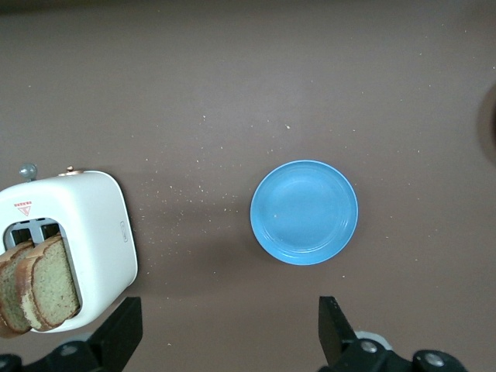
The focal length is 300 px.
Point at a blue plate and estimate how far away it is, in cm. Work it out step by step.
Position in the image: (304, 212)
Edge pixels: (250, 212), (357, 212)
Apparent size = 357 - 250 = 107 px
Actual size: about 19.6 cm
Depth = focal length * actual size / apparent size = 300 * 19.6 / 107 = 55.0 cm
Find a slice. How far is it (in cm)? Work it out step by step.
Position in the image: (47, 294)
Edge pixels: (35, 248), (55, 326)
Apparent size = sqrt((55 - 35)^2 + (326 - 248)^2) = 81 px
Actual size: about 10.3 cm
Depth = focal length * actual size / apparent size = 300 * 10.3 / 81 = 38.1 cm
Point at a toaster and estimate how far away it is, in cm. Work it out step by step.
Position in the image: (80, 204)
Edge pixels: (46, 178), (92, 319)
Apparent size = sqrt((92 - 46)^2 + (319 - 178)^2) = 148 px
Actual size: about 21.4 cm
Depth = focal length * actual size / apparent size = 300 * 21.4 / 148 = 43.4 cm
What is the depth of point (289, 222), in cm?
57.0
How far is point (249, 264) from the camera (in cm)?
58.7
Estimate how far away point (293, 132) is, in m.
0.553
